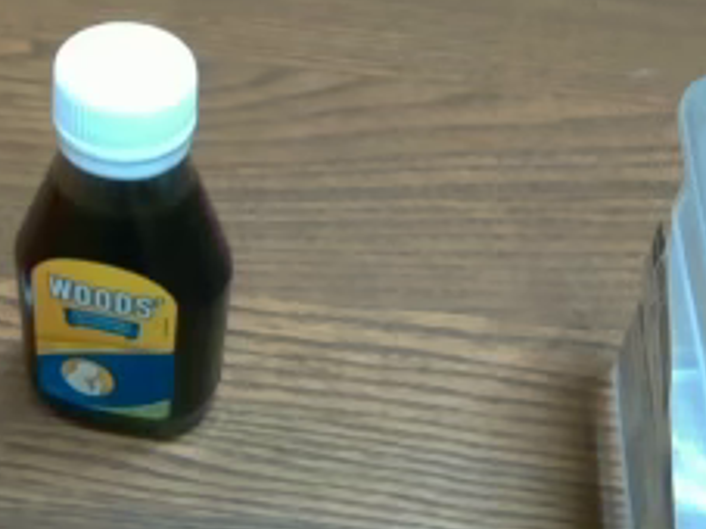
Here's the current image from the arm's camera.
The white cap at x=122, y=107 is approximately 2.8 cm in width.
